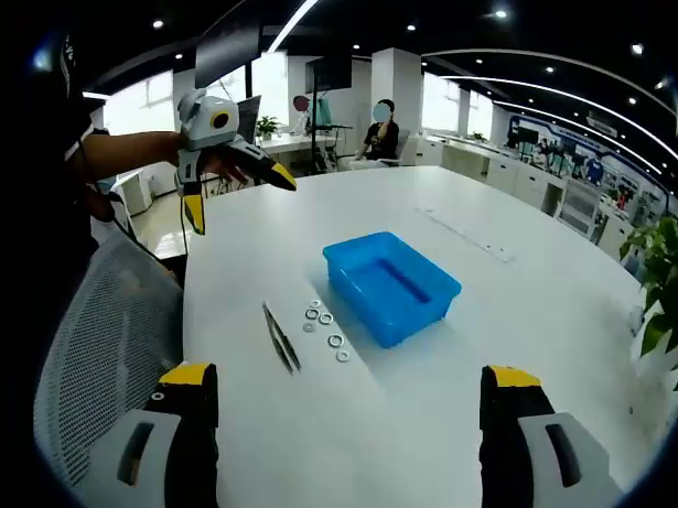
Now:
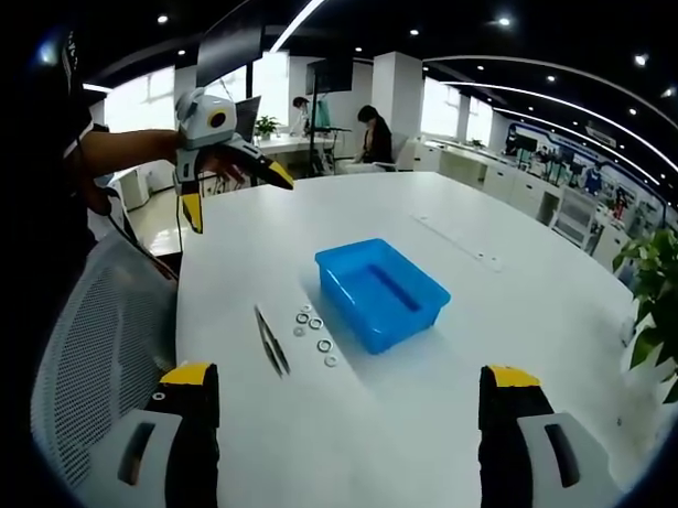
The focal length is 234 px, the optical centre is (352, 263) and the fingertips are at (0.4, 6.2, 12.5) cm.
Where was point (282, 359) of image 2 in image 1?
[292, 356]
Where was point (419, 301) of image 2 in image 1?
[429, 293]
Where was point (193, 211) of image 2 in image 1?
[195, 212]
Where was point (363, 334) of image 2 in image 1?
[374, 327]
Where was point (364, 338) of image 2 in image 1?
[375, 332]
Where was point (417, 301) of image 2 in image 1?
[427, 293]
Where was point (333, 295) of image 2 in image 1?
[342, 289]
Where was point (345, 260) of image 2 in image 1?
[353, 254]
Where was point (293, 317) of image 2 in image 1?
[302, 313]
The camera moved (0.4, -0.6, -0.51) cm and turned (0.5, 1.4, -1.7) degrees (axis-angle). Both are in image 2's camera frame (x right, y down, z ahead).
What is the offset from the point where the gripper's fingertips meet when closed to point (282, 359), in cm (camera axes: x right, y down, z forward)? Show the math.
In image 1: (292, 356)
Lens distortion: small
Without the rotation = (292, 356) rotated by (-0.5, -1.4, 1.7) degrees = (283, 357)
Parallax in y = 357 − 359 = -2 px, too small to triangulate
Depth ≈ 24.9 cm
Right of the camera ≈ -8.3 cm
Down from the camera ≈ 11.3 cm
Offset = (right, down, depth) − fingertips = (-8.3, 11.3, 24.9) − (0.4, 6.2, 12.5) = (-8.7, 5.1, 12.4) cm
Between the fingers? no
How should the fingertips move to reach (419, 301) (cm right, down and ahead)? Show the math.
In image 1: (429, 293)
Lens distortion: small
Without the rotation = (429, 293) rotated by (-0.5, -1.4, 1.7) degrees = (422, 297)
Parallax in y = 297 − 301 = -4 px, too small to triangulate
Depth ≈ 32.8 cm
Right of the camera ≈ 9.7 cm
Down from the camera ≈ 5.5 cm
Offset = (right, down, depth) − fingertips = (9.7, 5.5, 32.8) − (0.4, 6.2, 12.5) = (9.3, -0.7, 20.3) cm
Between the fingers? no
